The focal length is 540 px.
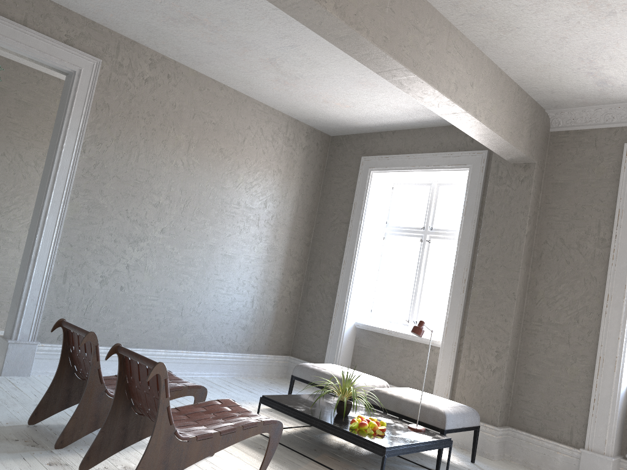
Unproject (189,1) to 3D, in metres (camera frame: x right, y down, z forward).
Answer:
(-1.18, -1.88, 4.36)

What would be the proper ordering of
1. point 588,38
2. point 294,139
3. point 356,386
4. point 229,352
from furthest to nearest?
point 294,139
point 229,352
point 356,386
point 588,38

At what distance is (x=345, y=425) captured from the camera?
3920mm

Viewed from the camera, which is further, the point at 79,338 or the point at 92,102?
the point at 92,102

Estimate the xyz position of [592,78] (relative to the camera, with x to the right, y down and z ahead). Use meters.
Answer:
(2.08, -1.27, 4.42)

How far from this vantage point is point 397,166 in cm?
651

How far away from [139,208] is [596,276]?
4403mm

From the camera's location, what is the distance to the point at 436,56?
385cm

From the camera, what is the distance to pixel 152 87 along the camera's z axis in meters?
5.53

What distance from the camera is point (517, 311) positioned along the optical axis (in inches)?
199

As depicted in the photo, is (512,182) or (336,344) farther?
(336,344)

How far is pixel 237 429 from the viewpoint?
3.17 m

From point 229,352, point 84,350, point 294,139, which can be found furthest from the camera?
point 294,139

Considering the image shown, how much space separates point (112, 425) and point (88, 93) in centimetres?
326

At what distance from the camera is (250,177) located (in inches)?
256

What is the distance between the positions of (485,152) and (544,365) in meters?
2.23

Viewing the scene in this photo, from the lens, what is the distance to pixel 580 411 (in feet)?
15.2

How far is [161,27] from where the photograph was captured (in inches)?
195

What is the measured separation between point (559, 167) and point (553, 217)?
0.49 meters

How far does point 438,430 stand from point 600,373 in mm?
1499

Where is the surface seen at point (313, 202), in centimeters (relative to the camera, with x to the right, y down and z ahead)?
(-32, -44, 727)

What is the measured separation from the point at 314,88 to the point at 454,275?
97.2 inches

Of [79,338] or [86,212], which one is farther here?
[86,212]
